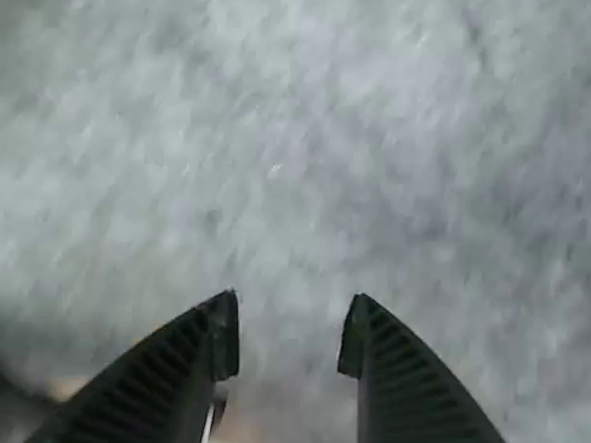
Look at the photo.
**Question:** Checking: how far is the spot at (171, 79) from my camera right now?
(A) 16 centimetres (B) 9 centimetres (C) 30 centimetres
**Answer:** (A)

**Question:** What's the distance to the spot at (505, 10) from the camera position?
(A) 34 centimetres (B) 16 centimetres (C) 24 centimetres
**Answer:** (B)

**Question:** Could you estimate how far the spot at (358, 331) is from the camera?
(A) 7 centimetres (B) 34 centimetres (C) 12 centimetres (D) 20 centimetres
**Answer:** (C)

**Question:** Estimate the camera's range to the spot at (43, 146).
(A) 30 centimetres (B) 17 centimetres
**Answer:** (B)

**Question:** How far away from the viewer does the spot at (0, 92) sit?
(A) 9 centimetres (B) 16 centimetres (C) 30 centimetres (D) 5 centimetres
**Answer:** (B)

